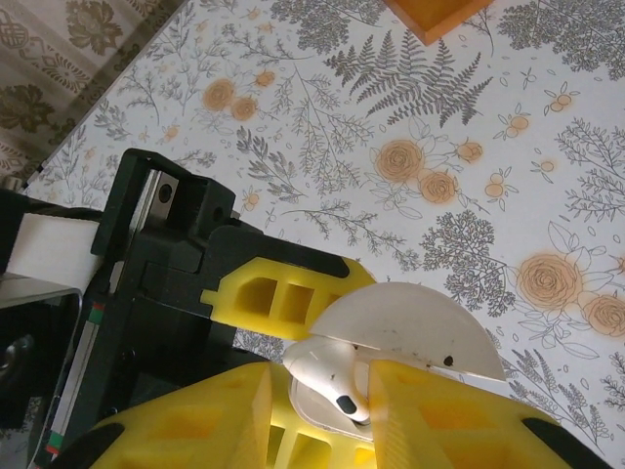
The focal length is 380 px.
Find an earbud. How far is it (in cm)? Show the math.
Position in the image: (322, 362)
Endpoints: (321, 394), (354, 349)
Span in the image = √((354 - 321)² + (394 - 349)²) = 56 px
Real span ≈ 1.3 cm
Depth = focal length · real span / span in the image = 380 · 1.3 / 56 = 8.8 cm
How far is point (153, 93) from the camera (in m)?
0.449
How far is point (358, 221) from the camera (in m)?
0.327
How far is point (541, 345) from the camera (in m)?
0.261
